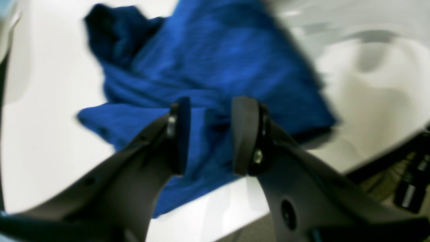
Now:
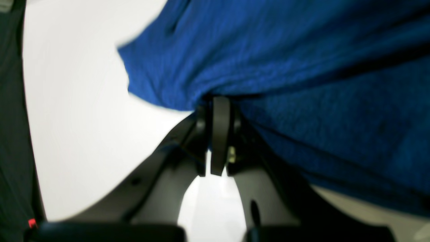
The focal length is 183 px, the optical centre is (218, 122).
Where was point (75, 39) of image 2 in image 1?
[41, 129]
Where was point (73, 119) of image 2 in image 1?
[32, 191]
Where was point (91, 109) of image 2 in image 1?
[49, 179]
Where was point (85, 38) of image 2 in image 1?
[50, 127]
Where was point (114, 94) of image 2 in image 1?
[70, 163]
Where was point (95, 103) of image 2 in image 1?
[53, 173]
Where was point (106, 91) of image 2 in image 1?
[63, 162]
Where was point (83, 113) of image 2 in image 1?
[42, 183]
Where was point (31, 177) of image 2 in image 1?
out of view
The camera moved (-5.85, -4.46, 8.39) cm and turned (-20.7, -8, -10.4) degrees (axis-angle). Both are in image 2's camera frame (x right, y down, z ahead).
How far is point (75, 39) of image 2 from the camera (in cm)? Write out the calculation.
In image 1: (41, 129)
Lens distortion: small
Corrected for the turn = (41, 129) rotated by (20.7, 8, 10.4) degrees = (81, 35)
Disparity in x = 81 - 75 = 6 px, too small to triangulate
Depth ≈ 20.8 cm
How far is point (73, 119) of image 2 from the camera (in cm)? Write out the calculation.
In image 1: (32, 191)
Lens distortion: too large to triangulate
Depth ≈ 21.4 cm
